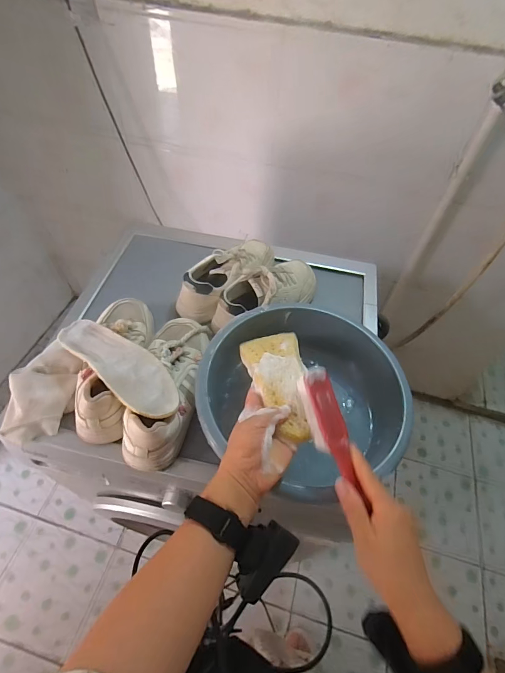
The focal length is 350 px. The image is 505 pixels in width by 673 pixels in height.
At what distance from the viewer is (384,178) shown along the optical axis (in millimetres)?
948

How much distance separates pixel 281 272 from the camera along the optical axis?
0.675m

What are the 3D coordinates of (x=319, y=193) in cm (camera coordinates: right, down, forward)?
(19.7, -41.9, 102.7)

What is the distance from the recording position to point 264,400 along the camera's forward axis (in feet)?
1.431

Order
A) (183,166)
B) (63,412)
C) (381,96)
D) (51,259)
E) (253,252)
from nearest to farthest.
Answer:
1. (63,412)
2. (253,252)
3. (381,96)
4. (183,166)
5. (51,259)

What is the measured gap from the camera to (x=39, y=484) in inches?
53.18

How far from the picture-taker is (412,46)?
721 mm

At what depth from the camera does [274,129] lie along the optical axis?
93.7cm

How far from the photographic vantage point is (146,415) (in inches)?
17.81

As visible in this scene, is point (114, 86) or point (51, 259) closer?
point (114, 86)

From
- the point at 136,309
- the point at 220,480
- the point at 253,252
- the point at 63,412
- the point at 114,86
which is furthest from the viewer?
the point at 114,86

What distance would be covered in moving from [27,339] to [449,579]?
73.04 inches

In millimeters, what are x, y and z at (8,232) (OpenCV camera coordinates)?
(-935, -400, 1344)

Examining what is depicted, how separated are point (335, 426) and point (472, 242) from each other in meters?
0.848

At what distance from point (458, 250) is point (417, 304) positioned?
0.771 ft

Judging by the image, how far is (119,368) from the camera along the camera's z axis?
1.680 ft

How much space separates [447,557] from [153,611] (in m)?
1.352

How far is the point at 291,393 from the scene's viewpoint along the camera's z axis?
42.9 centimetres

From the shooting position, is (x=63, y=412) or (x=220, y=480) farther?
(x=63, y=412)

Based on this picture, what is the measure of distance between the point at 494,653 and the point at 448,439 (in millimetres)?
684

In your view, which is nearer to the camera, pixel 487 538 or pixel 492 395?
pixel 487 538

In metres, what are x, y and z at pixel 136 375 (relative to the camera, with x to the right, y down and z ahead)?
(-0.168, 0.057, 0.506)

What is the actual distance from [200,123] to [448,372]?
4.494 ft
